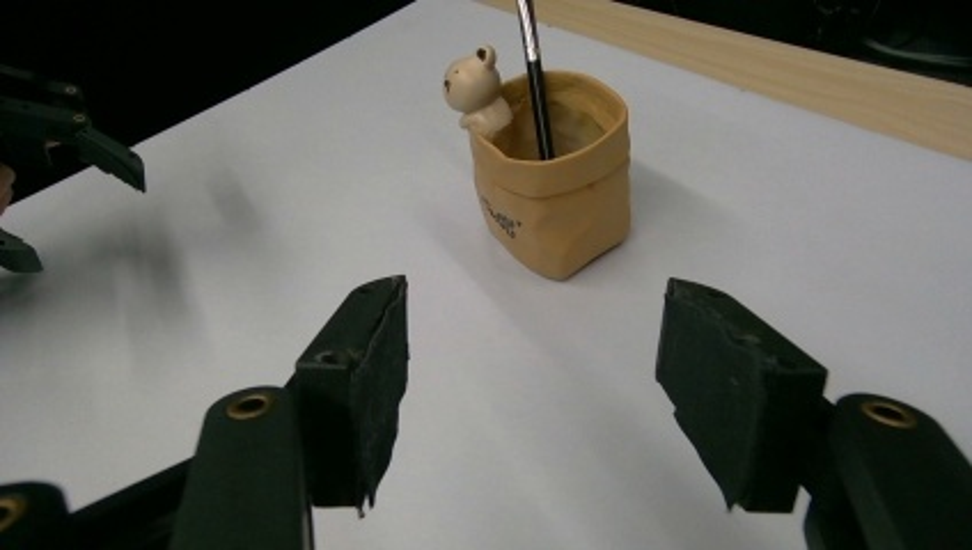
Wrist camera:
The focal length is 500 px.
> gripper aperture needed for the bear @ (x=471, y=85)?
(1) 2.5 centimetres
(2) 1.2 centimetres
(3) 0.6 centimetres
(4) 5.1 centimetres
(1)
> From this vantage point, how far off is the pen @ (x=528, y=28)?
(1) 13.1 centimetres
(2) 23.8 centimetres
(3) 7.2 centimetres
(2)
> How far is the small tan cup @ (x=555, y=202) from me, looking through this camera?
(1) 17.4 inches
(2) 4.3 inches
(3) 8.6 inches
(3)
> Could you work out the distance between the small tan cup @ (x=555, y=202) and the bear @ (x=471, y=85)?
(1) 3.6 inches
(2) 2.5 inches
(2)
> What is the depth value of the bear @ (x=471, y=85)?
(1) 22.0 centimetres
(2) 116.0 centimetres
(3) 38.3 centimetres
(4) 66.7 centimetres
(1)
